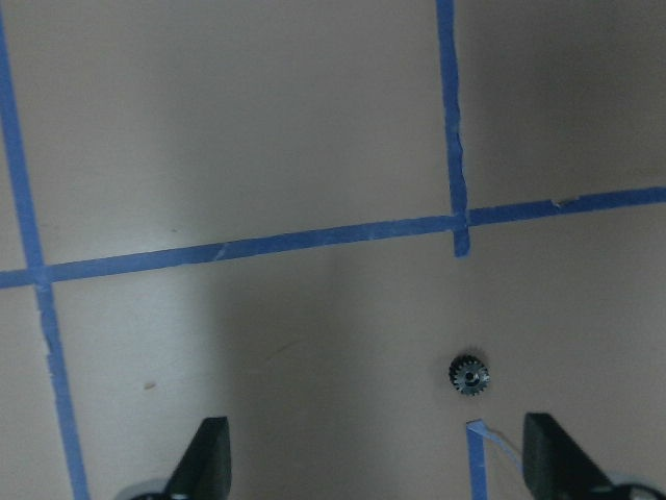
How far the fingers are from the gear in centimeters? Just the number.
14.6

